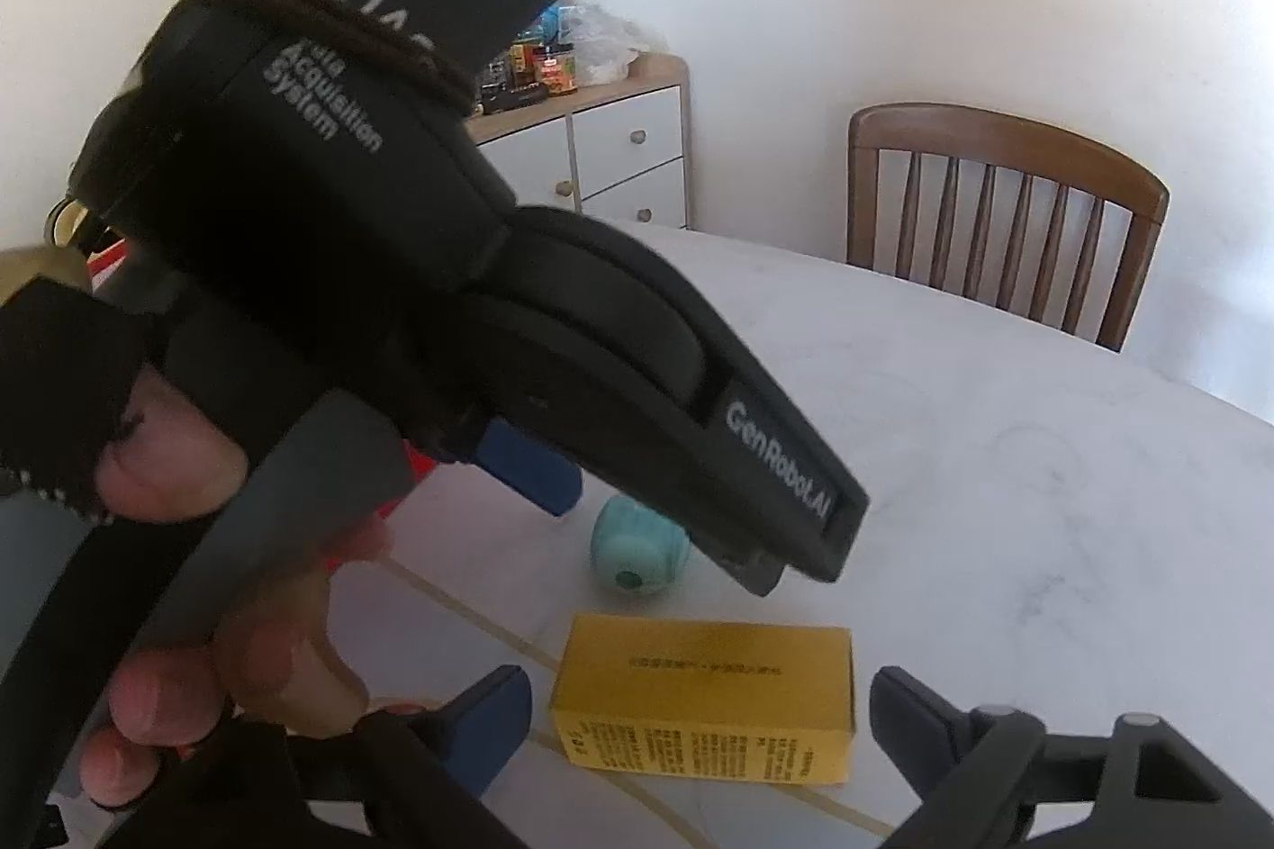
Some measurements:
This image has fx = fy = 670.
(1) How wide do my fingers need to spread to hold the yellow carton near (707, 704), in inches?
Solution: About 1.6 inches across.
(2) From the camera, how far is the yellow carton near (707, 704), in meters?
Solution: 0.148 meters, roughly.
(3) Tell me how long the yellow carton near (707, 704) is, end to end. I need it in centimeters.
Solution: Best guess, 7.0 centimeters.
